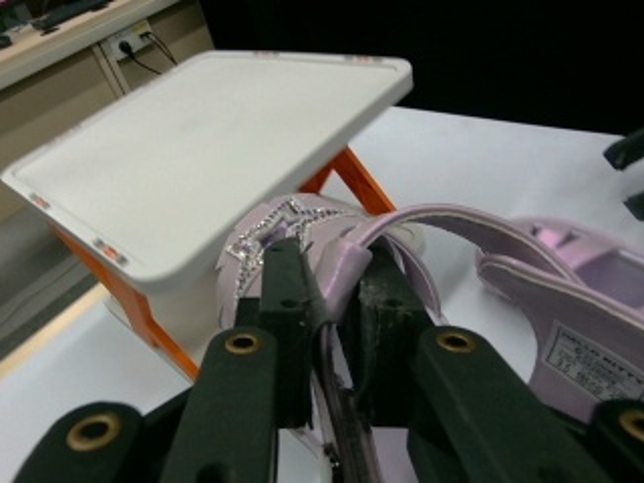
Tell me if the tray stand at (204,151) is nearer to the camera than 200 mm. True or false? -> False
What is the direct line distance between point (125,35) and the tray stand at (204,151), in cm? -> A straight line from point (125,35) to the tray stand at (204,151) would be 148.3 cm long.
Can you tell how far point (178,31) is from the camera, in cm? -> Point (178,31) appears at a camera distance of 161.6 cm.
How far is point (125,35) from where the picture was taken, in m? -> From the lens, point (125,35) is about 1.470 m away.
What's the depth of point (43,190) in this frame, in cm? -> The range from the camera to point (43,190) is 30.4 cm.
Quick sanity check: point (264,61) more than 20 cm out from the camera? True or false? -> True
